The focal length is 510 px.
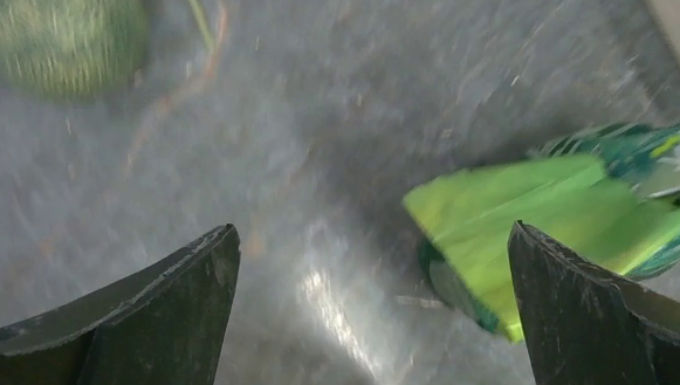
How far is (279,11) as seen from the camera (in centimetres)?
45.8

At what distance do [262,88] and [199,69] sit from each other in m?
0.059

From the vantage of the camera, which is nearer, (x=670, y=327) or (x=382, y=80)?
(x=670, y=327)

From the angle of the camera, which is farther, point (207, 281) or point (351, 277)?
point (351, 277)

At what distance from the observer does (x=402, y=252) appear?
455 mm

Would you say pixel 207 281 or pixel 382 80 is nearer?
pixel 207 281

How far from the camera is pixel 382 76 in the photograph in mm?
454

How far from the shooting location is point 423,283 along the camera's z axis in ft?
1.491

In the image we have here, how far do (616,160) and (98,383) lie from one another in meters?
0.334

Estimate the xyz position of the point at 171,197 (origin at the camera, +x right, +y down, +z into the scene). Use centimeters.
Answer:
(-14.9, 0.4, 46.5)

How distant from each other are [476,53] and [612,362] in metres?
0.407

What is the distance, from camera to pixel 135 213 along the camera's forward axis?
18.36 inches

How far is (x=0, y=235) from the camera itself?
47.3cm

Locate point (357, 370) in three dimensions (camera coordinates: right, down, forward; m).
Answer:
(0.017, 0.158, 0.458)

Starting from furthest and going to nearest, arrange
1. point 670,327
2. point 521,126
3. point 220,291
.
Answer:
1. point 521,126
2. point 220,291
3. point 670,327

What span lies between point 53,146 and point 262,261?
8.42 inches

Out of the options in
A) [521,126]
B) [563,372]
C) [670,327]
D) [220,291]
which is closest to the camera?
[670,327]

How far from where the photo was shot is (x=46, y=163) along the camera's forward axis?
18.50 inches

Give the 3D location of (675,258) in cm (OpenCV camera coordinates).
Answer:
(22.2, 4.4, 31.8)

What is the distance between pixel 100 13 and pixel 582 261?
37.1cm

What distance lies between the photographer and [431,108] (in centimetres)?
45.2

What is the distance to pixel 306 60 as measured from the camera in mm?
457

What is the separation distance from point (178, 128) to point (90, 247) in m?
0.131
